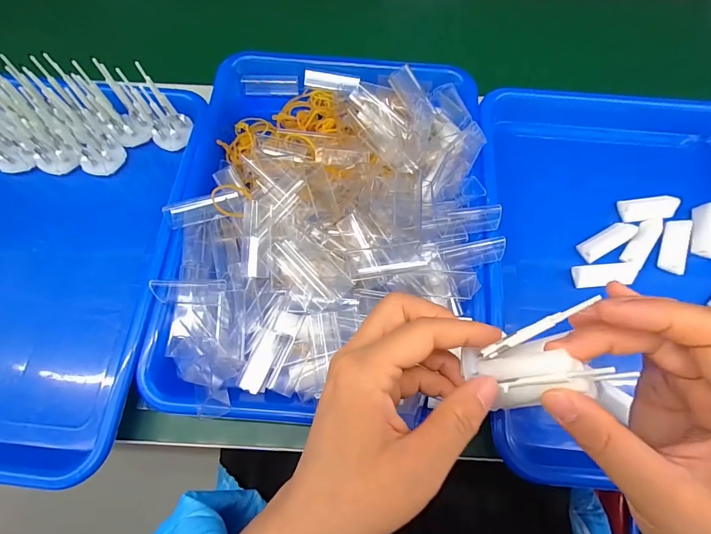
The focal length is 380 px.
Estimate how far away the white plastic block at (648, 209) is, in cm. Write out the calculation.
Endpoints: (617, 211), (680, 203)
Actual span ~ 5.6 cm
Apparent span = sqrt((680 - 617)**2 + (211 - 203)**2) = 64 px
Depth = focal length * actual span / apparent span = 380 * 5.6 / 64 = 33.2 cm
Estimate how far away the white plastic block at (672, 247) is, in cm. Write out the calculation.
Endpoints: (679, 220), (669, 273)
Actual span ~ 4.5 cm
Apparent span = sqrt((679 - 669)**2 + (273 - 220)**2) = 54 px
Depth = focal length * actual span / apparent span = 380 * 4.5 / 54 = 31.7 cm
